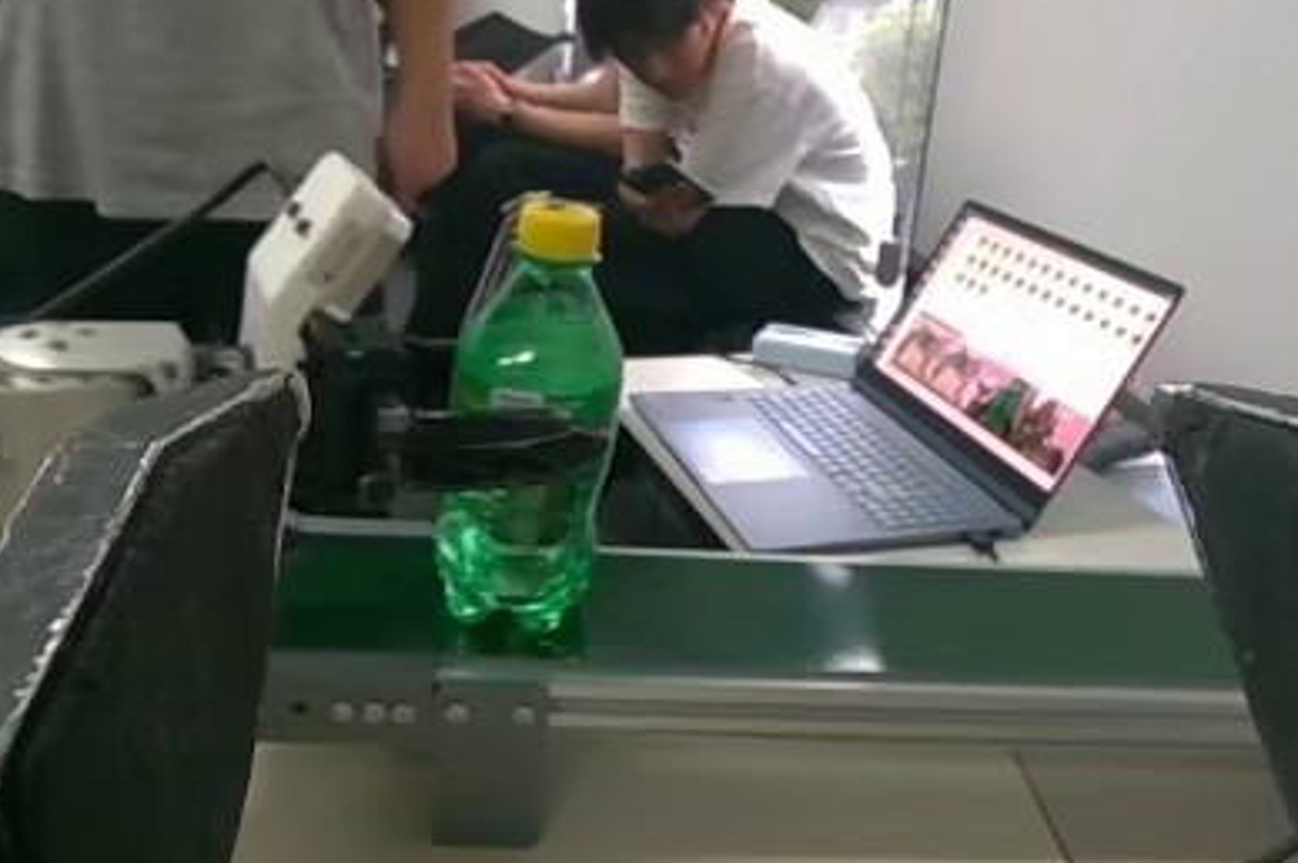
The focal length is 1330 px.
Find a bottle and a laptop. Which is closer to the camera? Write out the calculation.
Bottle: at (536, 346), depth ≈ 46.3 cm
Laptop: at (961, 423), depth ≈ 123.3 cm
Compare the depths: 46.3 < 123.3
Closer to the camera: bottle
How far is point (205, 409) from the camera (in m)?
0.086
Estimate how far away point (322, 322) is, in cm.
45.2
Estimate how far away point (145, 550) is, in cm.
7.1
